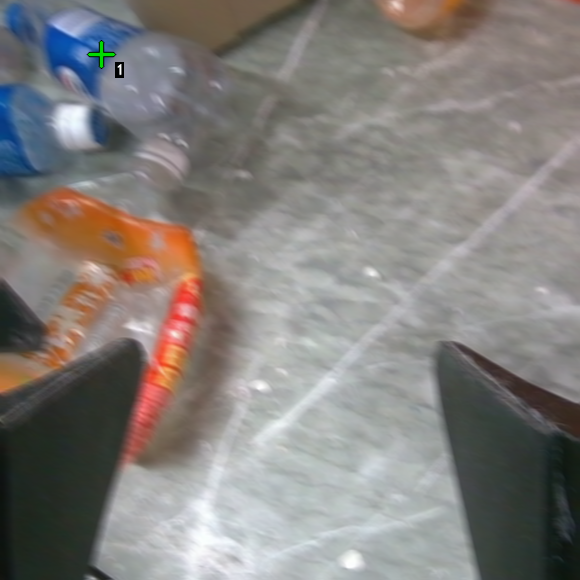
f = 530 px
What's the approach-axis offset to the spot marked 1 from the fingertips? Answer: 0.233 m.
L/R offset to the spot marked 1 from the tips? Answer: 0.122 m to the left.
